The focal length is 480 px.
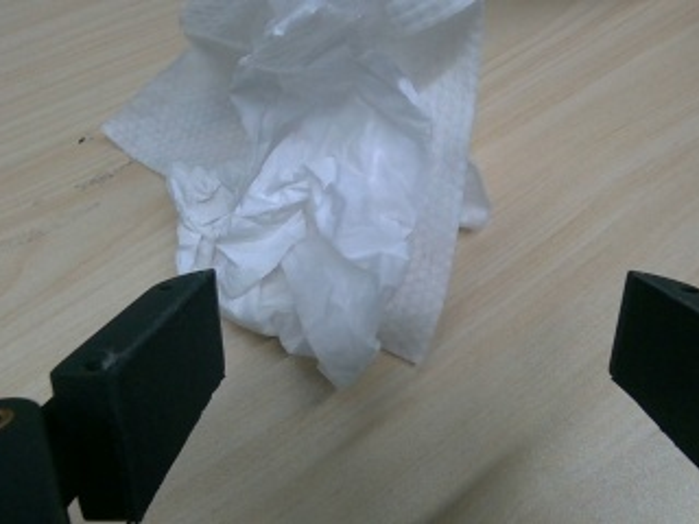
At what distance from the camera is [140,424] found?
68 mm

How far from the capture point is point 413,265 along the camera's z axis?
0.463 feet

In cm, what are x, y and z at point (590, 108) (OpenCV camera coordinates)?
(10.0, -6.4, 19.0)

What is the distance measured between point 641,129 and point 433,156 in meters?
0.105

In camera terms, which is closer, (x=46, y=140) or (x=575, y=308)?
(x=575, y=308)

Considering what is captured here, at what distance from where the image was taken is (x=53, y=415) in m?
0.064

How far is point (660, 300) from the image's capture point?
8.1 centimetres

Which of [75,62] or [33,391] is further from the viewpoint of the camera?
[75,62]

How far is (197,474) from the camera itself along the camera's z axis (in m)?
0.128

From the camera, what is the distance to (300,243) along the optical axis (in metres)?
0.138

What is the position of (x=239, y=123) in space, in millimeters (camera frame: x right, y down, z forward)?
(-44, -56, 194)

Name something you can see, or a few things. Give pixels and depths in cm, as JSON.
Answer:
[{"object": "tissue", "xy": [328, 186], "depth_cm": 13.5}]

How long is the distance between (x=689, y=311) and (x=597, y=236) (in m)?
0.090

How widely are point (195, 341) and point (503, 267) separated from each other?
0.106 m

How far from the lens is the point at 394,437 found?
0.130 meters

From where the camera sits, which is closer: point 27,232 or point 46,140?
point 27,232

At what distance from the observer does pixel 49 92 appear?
211 millimetres

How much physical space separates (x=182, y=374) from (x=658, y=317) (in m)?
0.083
